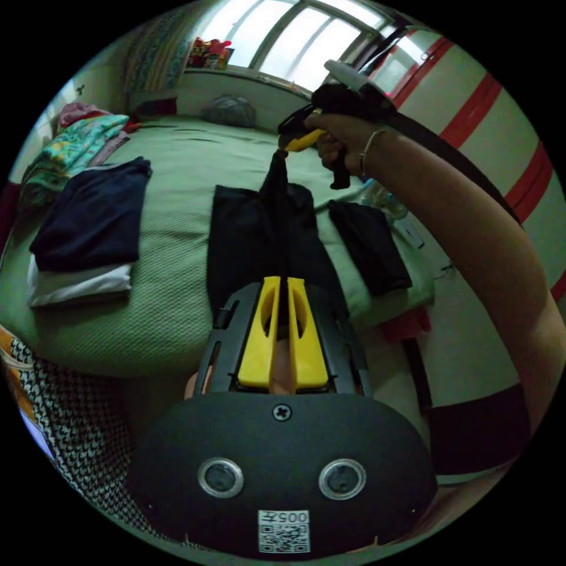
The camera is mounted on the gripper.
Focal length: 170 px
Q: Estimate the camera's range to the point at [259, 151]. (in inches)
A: 33.1
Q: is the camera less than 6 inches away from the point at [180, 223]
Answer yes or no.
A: No.
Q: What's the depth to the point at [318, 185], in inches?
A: 32.5
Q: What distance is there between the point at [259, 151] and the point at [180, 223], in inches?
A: 32.8
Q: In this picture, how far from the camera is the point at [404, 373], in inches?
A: 49.6
